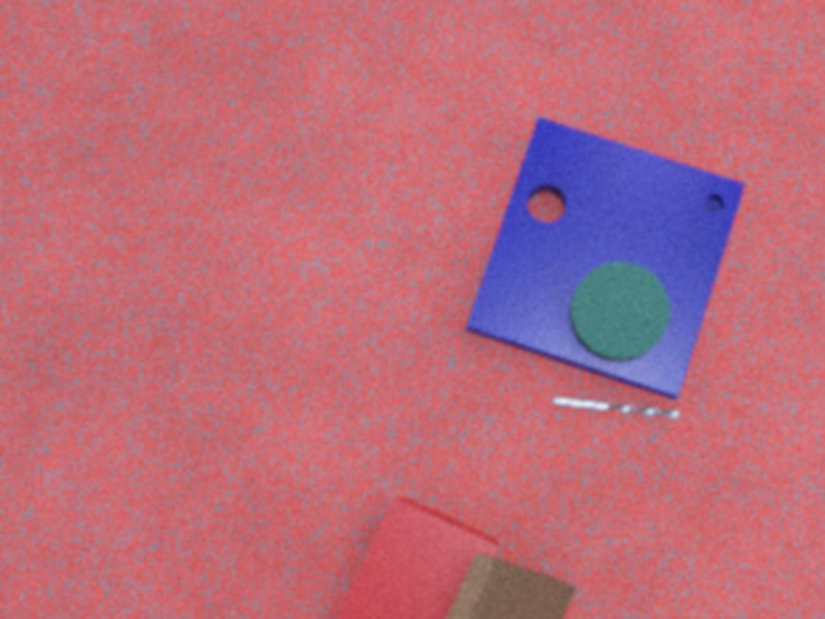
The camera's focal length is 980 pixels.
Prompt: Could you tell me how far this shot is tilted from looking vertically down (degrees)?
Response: 12 degrees.

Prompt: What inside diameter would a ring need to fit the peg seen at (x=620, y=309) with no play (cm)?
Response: 5.0 centimeters.

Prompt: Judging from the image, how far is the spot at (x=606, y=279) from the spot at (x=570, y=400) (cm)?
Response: 6.6 centimeters.

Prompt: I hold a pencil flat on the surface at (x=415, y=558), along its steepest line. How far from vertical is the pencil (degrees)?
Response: 90 degrees.

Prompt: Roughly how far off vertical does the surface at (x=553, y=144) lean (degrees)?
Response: 90 degrees.

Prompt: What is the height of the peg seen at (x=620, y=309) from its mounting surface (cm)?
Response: 1.4 centimeters.

